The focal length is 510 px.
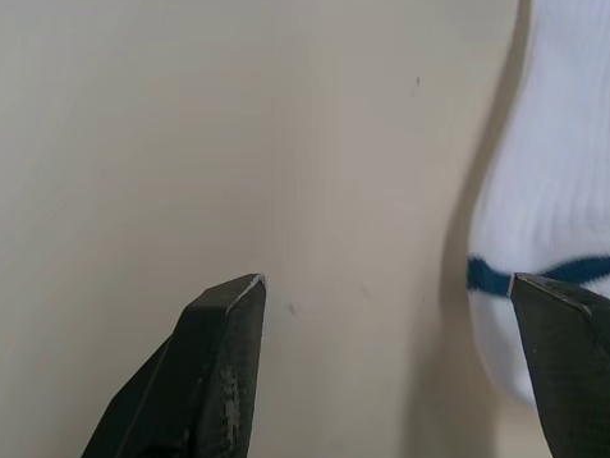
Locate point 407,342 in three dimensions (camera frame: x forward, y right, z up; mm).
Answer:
(115, 24, -26)

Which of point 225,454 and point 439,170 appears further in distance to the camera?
point 439,170

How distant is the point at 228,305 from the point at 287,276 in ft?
0.15

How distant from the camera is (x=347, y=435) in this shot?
10.4 centimetres

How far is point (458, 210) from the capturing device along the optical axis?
0.444 feet

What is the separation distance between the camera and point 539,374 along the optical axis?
3.27 inches

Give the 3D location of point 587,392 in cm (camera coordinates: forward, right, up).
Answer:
(6.7, 3.9, -2.3)

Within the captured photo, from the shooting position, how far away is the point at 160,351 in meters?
0.07

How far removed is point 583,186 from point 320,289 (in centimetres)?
7.6

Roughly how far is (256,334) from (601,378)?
2.10 inches

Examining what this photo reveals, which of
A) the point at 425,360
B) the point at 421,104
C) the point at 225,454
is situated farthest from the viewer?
the point at 421,104

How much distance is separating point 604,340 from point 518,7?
16.5cm

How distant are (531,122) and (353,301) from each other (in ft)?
0.26

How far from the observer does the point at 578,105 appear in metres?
0.15

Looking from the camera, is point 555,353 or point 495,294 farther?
point 495,294

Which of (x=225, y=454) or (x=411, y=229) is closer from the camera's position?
(x=225, y=454)

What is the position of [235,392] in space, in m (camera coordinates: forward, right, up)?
(0.075, -0.010, -0.024)

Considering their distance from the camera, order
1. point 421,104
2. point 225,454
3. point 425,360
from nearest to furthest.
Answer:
point 225,454
point 425,360
point 421,104

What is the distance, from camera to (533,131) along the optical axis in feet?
0.47

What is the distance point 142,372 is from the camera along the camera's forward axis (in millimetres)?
68

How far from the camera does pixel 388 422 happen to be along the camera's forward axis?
0.349ft

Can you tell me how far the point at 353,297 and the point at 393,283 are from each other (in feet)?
0.04

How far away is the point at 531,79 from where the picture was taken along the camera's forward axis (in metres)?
0.16
